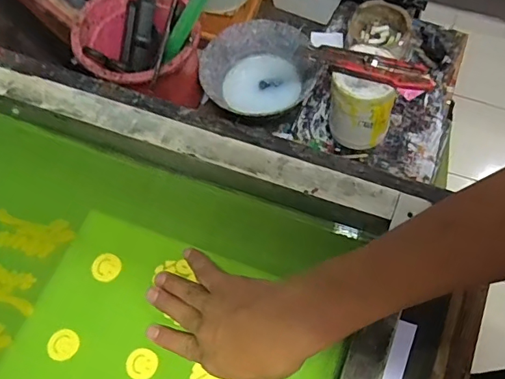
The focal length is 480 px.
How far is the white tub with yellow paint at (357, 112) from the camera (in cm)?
62.9
